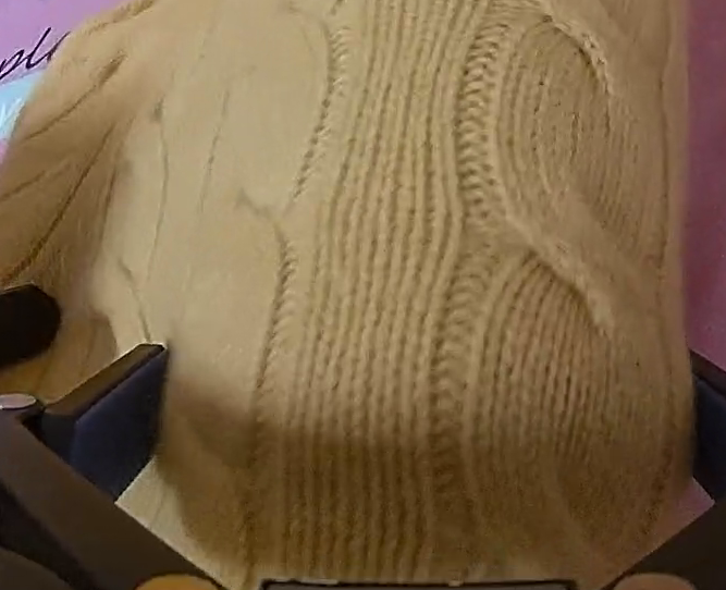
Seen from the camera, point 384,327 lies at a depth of 100 mm.
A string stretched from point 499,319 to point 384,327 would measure 14 mm.
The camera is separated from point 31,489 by 76 mm.
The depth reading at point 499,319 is 98 mm.
